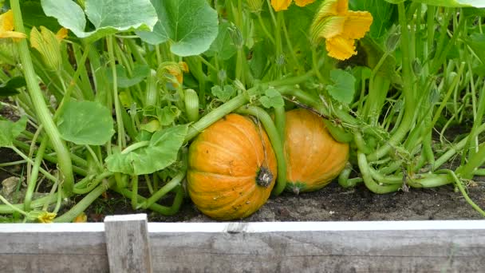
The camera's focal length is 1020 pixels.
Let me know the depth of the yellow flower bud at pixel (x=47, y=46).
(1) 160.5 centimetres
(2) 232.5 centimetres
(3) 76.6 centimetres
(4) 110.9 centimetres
(2)
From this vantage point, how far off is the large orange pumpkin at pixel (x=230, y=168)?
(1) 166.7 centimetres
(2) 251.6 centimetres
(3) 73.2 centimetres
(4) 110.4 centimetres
(2)
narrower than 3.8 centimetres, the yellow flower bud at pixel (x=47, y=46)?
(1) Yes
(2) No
(2)
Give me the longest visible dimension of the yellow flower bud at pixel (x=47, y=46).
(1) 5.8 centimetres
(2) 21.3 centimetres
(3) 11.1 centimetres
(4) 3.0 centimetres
(3)
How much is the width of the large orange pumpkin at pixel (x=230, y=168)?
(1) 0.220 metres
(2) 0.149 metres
(1)
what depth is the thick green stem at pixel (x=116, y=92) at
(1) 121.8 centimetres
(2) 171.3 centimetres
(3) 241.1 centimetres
(3)
